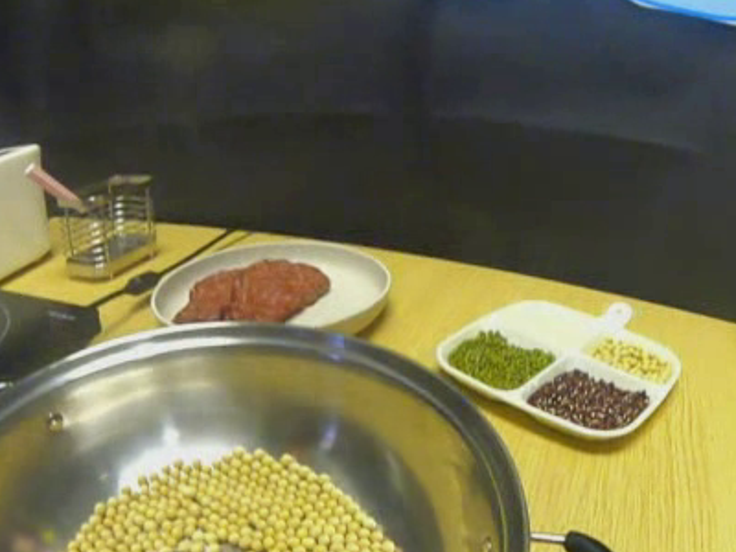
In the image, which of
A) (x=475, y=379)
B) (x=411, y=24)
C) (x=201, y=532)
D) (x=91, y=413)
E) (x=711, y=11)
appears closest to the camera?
(x=201, y=532)

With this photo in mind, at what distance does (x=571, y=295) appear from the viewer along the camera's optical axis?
585mm

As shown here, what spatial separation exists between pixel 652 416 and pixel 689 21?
45.0 cm

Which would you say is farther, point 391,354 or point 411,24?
point 411,24

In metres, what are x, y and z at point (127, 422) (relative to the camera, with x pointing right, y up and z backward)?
(-0.136, -0.078, -0.299)

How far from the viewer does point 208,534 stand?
25.4 centimetres

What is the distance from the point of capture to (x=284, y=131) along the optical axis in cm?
70.7

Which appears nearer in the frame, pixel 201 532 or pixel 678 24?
pixel 201 532

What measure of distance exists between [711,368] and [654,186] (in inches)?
8.94

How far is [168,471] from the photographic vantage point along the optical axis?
288mm

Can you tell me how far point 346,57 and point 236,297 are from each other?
0.346 metres

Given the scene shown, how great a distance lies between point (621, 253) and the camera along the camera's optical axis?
1.918 feet

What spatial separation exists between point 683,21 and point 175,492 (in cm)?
61.5

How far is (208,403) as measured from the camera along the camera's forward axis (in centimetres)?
31.5

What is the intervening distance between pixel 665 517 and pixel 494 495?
0.515 ft

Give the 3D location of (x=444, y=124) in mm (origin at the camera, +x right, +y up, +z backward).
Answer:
(71, 190, -629)

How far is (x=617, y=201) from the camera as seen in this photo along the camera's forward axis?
0.574m

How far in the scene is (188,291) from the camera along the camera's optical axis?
538 mm

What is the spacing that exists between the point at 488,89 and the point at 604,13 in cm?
15.1

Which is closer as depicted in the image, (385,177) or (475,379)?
(475,379)

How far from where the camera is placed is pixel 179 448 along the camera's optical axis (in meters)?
0.299

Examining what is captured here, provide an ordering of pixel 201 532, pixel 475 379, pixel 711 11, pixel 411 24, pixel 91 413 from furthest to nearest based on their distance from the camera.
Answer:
pixel 411 24, pixel 711 11, pixel 475 379, pixel 91 413, pixel 201 532

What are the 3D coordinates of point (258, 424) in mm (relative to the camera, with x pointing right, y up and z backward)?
(-62, -86, -310)
